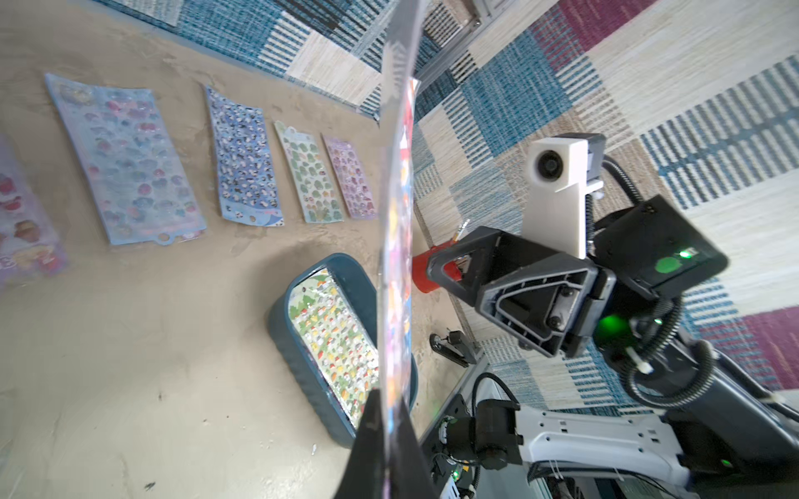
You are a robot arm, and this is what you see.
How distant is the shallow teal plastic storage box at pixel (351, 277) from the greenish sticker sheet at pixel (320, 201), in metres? 0.15 metres
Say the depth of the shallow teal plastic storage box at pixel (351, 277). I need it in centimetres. 48 centimetres
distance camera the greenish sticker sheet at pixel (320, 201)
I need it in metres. 0.53 metres
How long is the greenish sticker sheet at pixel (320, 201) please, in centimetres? 19 centimetres
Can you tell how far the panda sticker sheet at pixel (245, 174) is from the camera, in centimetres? 44 centimetres
